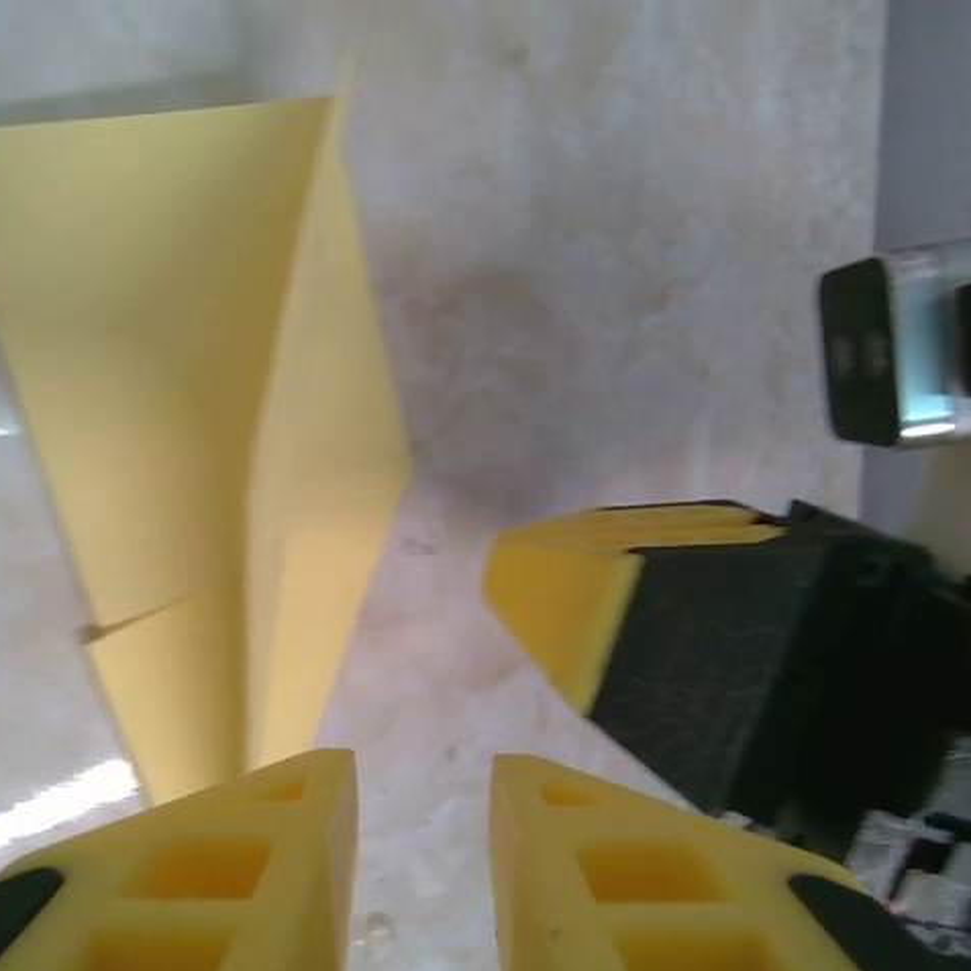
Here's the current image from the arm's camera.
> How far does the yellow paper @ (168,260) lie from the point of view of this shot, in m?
0.169
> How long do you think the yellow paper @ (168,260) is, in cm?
14.6
